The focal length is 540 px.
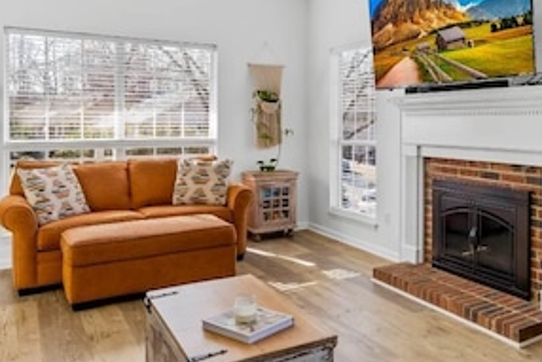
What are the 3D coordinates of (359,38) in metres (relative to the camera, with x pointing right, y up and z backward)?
(0.88, 1.40, -5.16)

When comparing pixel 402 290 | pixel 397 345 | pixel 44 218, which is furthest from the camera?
pixel 44 218

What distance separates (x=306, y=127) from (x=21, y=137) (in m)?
2.72

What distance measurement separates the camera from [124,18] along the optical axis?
5517 mm

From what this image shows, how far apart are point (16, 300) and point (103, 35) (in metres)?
2.43

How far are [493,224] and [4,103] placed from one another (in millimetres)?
4206

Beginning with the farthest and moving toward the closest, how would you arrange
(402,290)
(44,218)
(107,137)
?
(107,137)
(44,218)
(402,290)

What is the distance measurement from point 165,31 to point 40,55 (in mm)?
1088

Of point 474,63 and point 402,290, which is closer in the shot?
point 474,63

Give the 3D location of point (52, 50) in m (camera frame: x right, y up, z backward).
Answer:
(-1.87, 1.21, -5.35)

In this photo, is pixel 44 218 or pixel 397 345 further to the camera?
pixel 44 218

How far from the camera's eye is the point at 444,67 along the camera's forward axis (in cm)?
353

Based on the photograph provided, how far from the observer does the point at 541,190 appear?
3.19 metres

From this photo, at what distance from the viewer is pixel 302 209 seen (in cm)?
636

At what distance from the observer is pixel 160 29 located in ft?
18.5

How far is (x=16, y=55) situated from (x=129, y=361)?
10.5 ft

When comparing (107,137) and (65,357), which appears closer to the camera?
(65,357)

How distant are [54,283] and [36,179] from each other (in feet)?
2.67

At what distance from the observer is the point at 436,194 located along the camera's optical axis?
13.6 ft

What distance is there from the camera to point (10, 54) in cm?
522

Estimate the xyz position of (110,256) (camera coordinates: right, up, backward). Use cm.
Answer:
(-101, -49, -409)

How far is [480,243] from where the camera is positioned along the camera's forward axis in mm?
3722

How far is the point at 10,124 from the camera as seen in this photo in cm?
530
